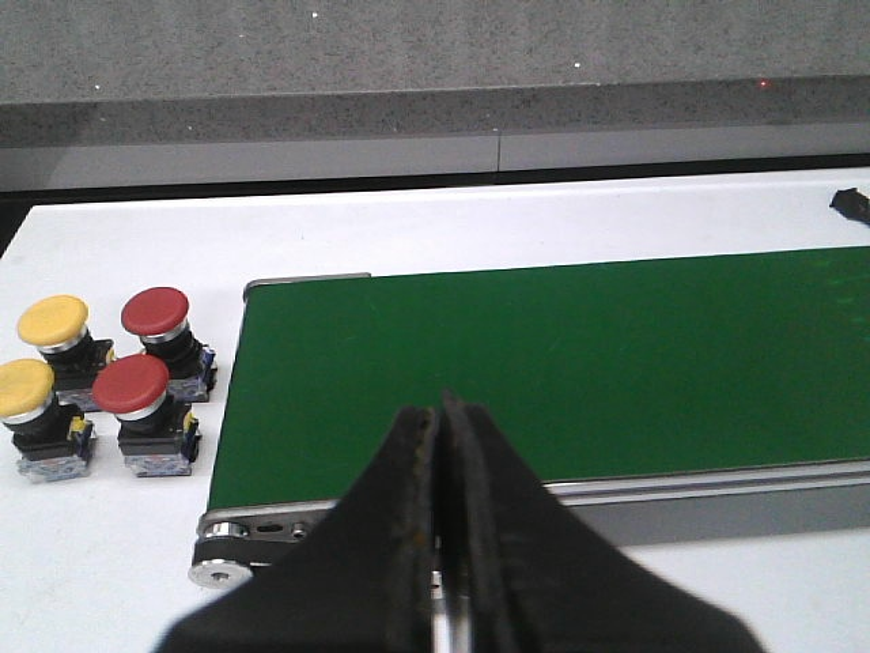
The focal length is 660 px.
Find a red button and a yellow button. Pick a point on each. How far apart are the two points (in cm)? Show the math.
Red button: pixel (155, 312), depth ≈ 39.1 cm
Yellow button: pixel (56, 319), depth ≈ 38.8 cm
Gap in the image plane ≈ 5.6 cm
Depth gap = 39.1 - 38.8 = 0.3 cm
Distance = √(gap in the image plane² + depth gap²) = √(5.6² + 0.3²) = 5.6 cm
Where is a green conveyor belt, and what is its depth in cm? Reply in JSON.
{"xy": [669, 366], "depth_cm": 36.4}
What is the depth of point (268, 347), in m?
0.38
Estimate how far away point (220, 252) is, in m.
0.54
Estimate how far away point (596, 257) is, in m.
0.53
